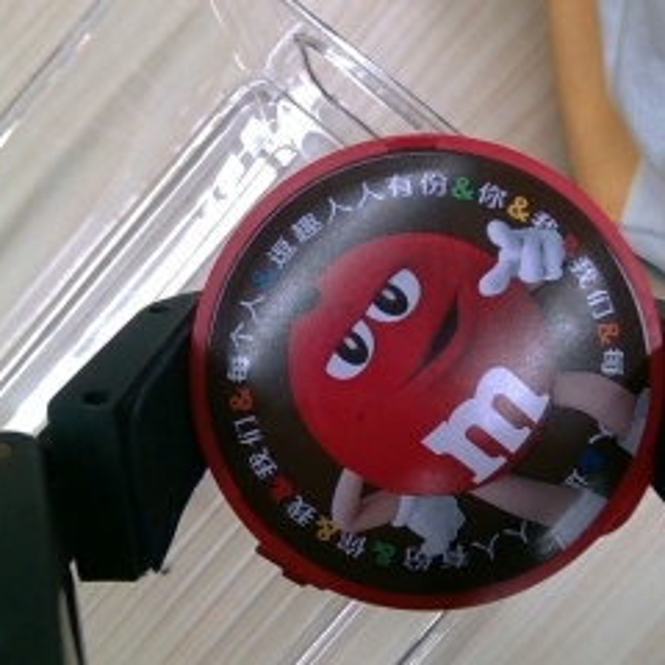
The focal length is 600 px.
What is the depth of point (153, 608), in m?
0.21
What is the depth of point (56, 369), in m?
0.22
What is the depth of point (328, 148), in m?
0.22
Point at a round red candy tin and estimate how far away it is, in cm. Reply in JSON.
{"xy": [428, 364], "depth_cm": 8.0}
